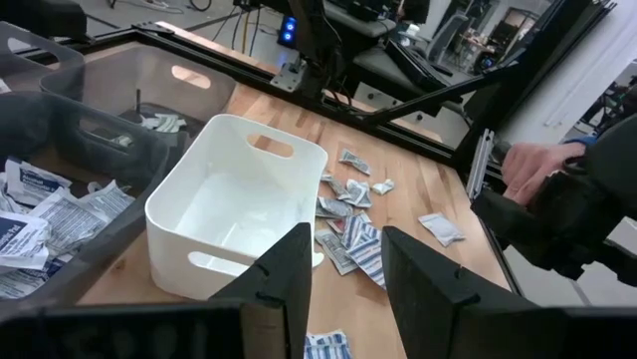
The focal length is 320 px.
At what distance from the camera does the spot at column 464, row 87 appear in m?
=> 0.635
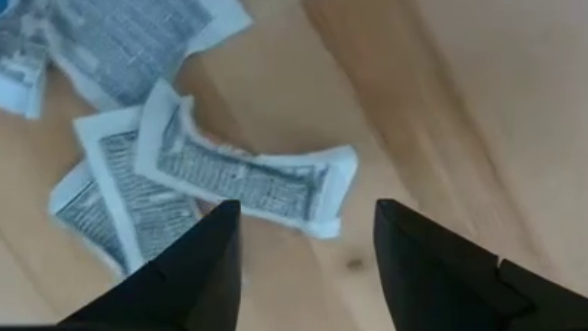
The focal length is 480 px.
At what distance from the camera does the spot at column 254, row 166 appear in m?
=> 0.132
